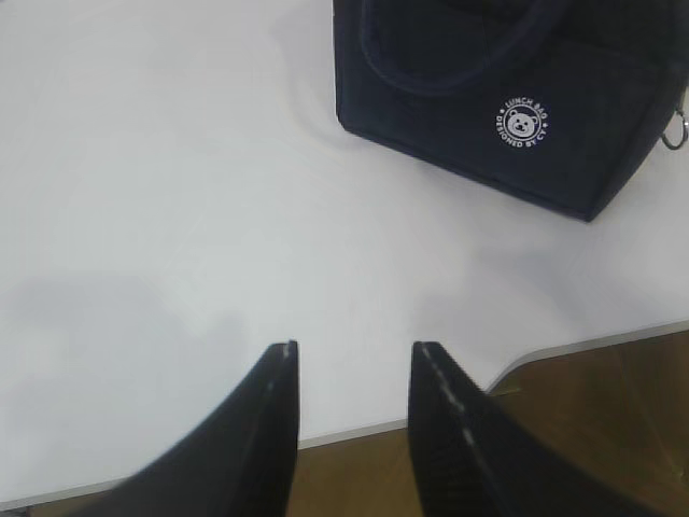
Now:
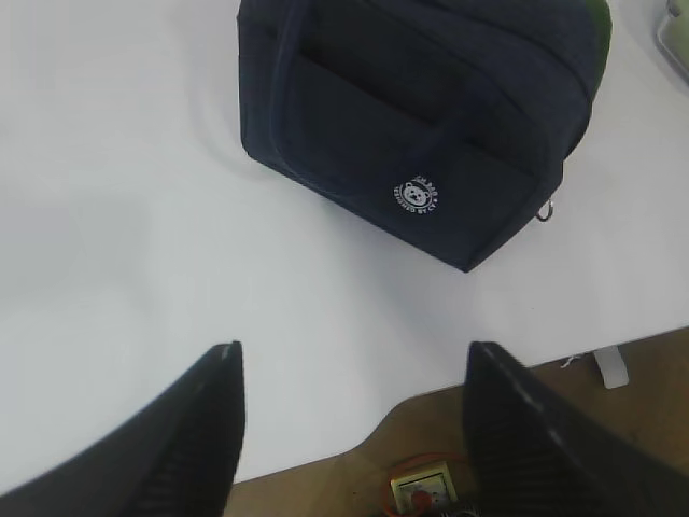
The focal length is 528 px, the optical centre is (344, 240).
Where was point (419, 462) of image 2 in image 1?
out of view
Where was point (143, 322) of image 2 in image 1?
[233, 276]
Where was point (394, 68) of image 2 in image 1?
out of view
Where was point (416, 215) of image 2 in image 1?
[524, 150]
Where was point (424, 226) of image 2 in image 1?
[535, 165]
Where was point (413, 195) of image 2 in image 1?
[519, 125]
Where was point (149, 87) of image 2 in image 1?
[255, 82]
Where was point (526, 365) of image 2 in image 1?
[680, 325]
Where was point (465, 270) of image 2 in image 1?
[588, 220]
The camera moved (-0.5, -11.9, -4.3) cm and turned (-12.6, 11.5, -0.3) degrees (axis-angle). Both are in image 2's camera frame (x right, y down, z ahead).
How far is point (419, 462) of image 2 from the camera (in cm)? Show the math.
Match in image 1: out of view, so can't triangulate
Estimated depth ≈ 94.4 cm
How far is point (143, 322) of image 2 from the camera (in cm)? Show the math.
Match in image 1: (233, 276)
Lens distortion: small
Corrected for the turn = (233, 276) rotated by (12.6, -11.5, 0.3) degrees = (114, 156)
Shift in y = 156 - 322 = -166 px
Pixels from centre = 156 - 240 = -84 px
Depth = (focal length · move down - pixels from centre · move ahead) / shift = (528 · (-11.9) - (-84) · (-4.3)) / (-166) = (-6283.2 - 361.2) / (-166) = -6644.4 / (-166) = 40.0 cm
